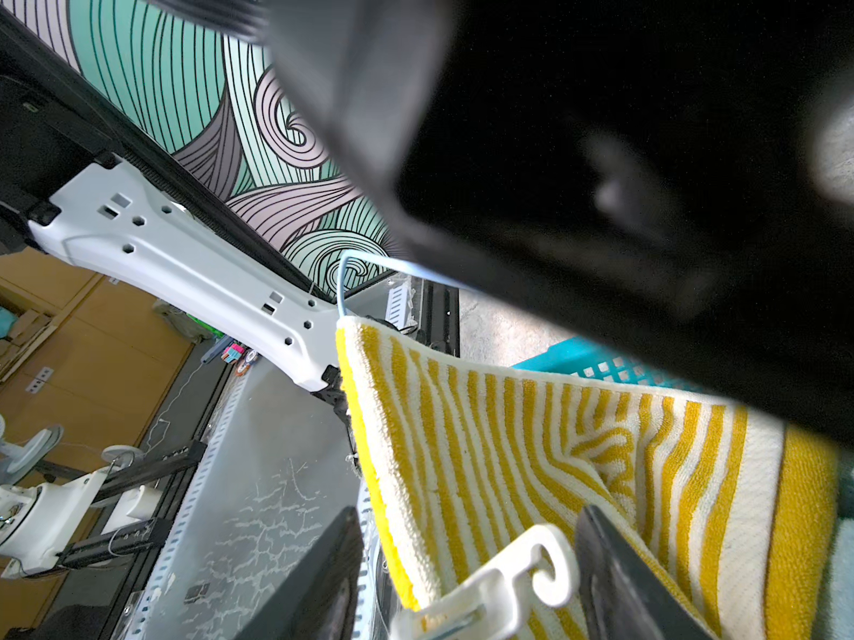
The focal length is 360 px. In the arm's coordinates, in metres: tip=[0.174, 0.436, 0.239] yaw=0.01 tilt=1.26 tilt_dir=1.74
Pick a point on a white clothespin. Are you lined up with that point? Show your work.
White clothespin: pixel (486, 609)
Where the gripper would land if it went straight down: (616, 628)
Offset right in the image ~ 0.009 m (measured in the arm's xy plane; from this camera angle, the point appears left of the landing spot)
Offset up in the image ~ -0.017 m (measured in the arm's xy plane; from this camera angle, the point appears above the landing spot)
Image right, in the arm's axes = (cos(yaw), sin(yaw)) = (cos(0.01), sin(0.01)) = (1.000, 0.010)
Image up, in the arm's axes = (-sin(yaw), cos(yaw)) = (-0.010, 1.000)
Move = offset right * image right + offset up * image up = 0.009 * (1.000, 0.010) + (-0.017) * (-0.010, 1.000) = (0.009, -0.017) m
Target = tip + move = (0.174, 0.436) + (0.009, -0.017) = (0.183, 0.419) m
Length of the move = sqrt(0.009**2 + (-0.017)**2) = 0.019 m
Lined up (within 0.02 m)? 0.019 < 0.02, so yes
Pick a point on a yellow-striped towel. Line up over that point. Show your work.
Yellow-striped towel: pixel (669, 463)
Where the gripper would land if it went straight down: (616, 628)
Offset right in the image ~ 0.062 m
Offset up in the image ~ 0.061 m
Image right, in the arm's axes = (cos(yaw), sin(yaw)) = (cos(0.01), sin(0.01)) = (1.000, 0.010)
Image up, in the arm's axes = (-sin(yaw), cos(yaw)) = (-0.010, 1.000)
Move = offset right * image right + offset up * image up = 0.062 * (1.000, 0.010) + 0.061 * (-0.010, 1.000) = (0.061, 0.062) m
Target = tip + move = (0.174, 0.436) + (0.061, 0.062) = (0.235, 0.498) m
Length of the move = sqrt(0.061**2 + 0.062**2) = 0.087 m
Lined up already (within 0.02 m)? 0.087 >= 0.02, so no
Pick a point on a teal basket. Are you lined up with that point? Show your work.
Teal basket: pixel (576, 355)
Where the gripper would land if it went straight down: (616, 628)
Offset right in the image ~ 0.027 m (measured in the arm's xy plane; from this camera angle, the point appears left of the landing spot)
Offset up in the image ~ 0.135 m
Image right, in the arm's axes = (cos(yaw), sin(yaw)) = (cos(0.01), sin(0.01)) = (1.000, 0.010)
Image up, in the arm's axes = (-sin(yaw), cos(yaw)) = (-0.010, 1.000)
Move = offset right * image right + offset up * image up = 0.027 * (1.000, 0.010) + 0.135 * (-0.010, 1.000) = (0.026, 0.135) m
Target = tip + move = (0.174, 0.436) + (0.026, 0.135) = (0.200, 0.571) m
Length of the move = sqrt(0.026**2 + 0.135**2) = 0.137 m
Lined up (within 0.02 m)? 0.137 >= 0.02, so no
